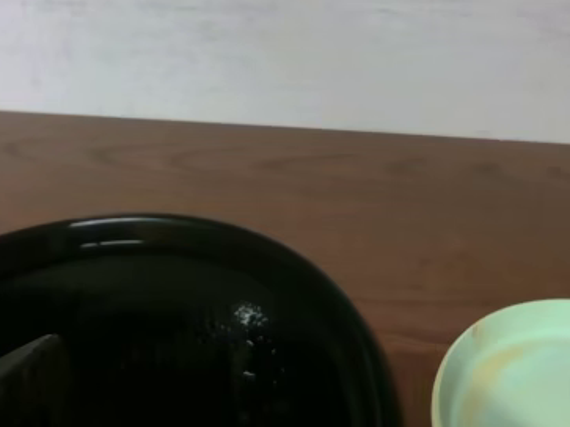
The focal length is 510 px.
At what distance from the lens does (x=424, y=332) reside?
32.7cm

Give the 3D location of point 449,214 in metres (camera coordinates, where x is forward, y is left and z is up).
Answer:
(0.438, -0.145, -0.001)

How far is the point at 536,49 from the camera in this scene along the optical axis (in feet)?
1.72

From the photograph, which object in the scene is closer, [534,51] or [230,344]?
[230,344]

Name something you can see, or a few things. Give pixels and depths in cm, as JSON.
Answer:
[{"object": "tray", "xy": [135, 325], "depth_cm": 33.1}, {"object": "plate", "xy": [540, 388], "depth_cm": 27.4}]

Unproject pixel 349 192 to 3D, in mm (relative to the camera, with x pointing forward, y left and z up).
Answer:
(476, -61, 20)

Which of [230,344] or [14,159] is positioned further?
[14,159]

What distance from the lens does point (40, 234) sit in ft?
1.28

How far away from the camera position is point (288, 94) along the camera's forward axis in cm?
59.6

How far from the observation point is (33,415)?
8.9 cm

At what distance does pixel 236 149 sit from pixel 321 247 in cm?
19.7

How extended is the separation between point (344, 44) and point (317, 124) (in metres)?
0.10

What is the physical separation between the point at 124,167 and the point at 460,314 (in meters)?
0.36

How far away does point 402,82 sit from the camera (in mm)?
566

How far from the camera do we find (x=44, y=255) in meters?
0.38

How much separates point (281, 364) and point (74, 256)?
0.602 feet

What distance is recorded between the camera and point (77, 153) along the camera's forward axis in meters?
0.57

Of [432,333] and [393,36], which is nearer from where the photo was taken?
[432,333]
